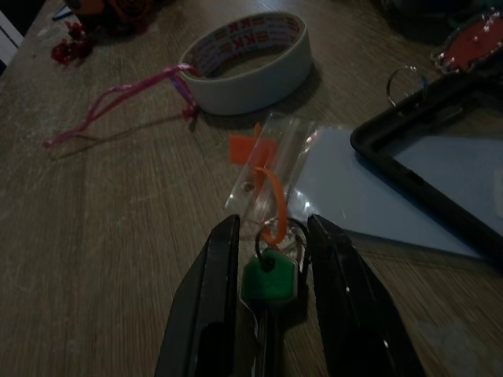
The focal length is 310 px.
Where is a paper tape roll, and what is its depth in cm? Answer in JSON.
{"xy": [247, 92], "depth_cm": 17.8}
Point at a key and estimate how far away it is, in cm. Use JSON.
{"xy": [269, 282], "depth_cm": 10.4}
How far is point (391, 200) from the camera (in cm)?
12.3
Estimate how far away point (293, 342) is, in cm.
10.1
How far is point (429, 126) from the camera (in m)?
0.141
